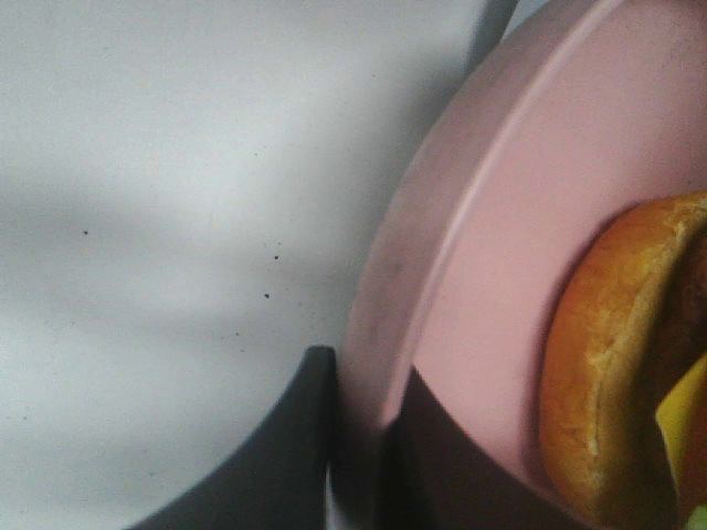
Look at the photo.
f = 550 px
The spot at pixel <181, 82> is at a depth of 0.154 m.
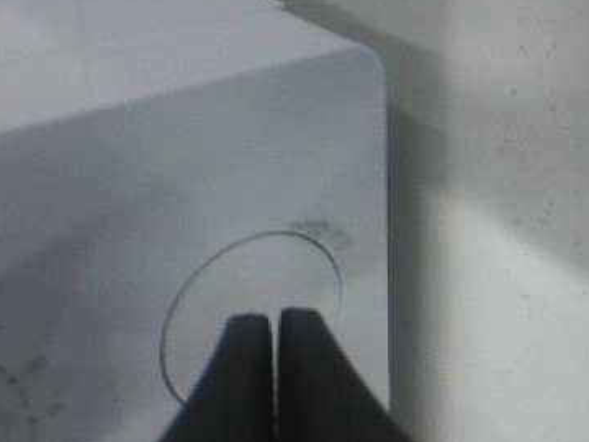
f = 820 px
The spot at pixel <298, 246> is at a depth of 0.142 m.
